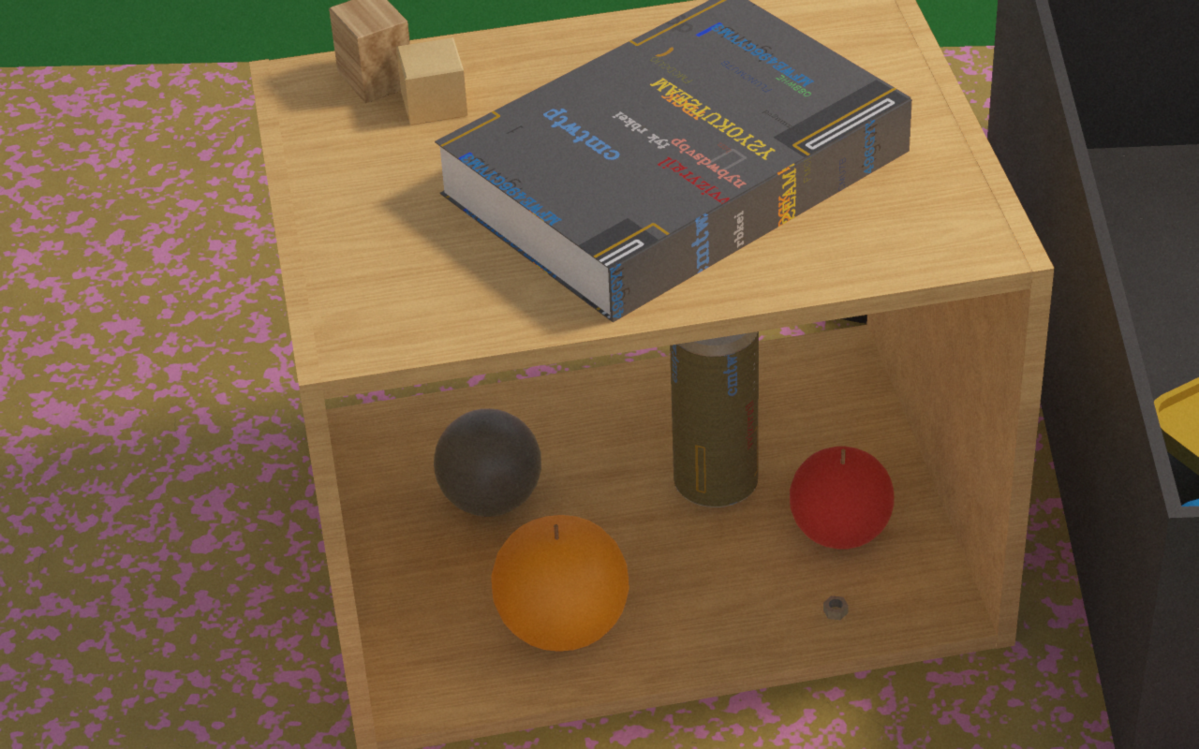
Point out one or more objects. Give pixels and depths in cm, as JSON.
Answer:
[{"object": "book", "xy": [673, 152], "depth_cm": 132.8}, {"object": "can", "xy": [716, 418], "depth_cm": 151.6}]

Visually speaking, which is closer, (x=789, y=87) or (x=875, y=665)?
(x=789, y=87)

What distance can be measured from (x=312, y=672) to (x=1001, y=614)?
0.407 metres

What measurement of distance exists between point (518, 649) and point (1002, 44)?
1.878ft

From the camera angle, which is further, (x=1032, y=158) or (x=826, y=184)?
(x=1032, y=158)

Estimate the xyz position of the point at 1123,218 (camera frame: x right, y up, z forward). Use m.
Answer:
(0.370, 0.110, 1.782)

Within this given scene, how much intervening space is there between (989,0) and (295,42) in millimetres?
891

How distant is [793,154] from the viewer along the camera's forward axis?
1.322 metres

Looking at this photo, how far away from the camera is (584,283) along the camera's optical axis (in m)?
1.290

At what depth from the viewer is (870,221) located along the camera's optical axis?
4.380 ft

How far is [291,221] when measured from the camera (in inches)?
53.30

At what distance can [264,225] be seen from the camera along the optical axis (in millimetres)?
1820

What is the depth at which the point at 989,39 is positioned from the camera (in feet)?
10.414

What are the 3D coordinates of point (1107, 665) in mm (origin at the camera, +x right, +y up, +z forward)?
(290, -166, 1443)

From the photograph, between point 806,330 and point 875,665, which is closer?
point 875,665

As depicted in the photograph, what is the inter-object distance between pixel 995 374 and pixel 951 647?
0.595 ft

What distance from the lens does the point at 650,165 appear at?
1.320 m

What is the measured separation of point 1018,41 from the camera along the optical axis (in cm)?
167.9
